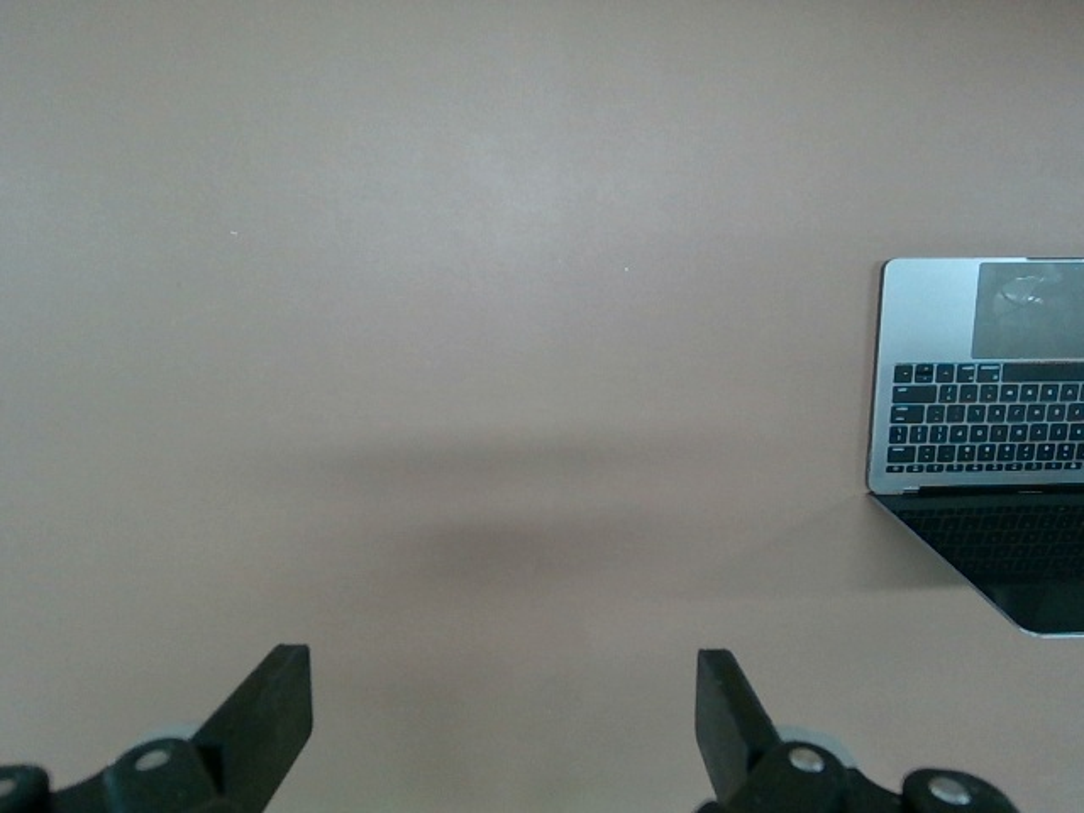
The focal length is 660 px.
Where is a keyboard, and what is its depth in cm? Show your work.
Location: (1000, 415)
Edges: (984, 363), (984, 471)
Apparent size = 471 - 363 = 108 px
True size ≈ 10.0 cm
Depth = focal length · true size / apparent size = 660 · 10.0 / 108 = 61.1 cm
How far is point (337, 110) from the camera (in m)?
0.53
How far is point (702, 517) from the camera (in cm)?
59.9
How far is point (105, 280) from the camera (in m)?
0.54
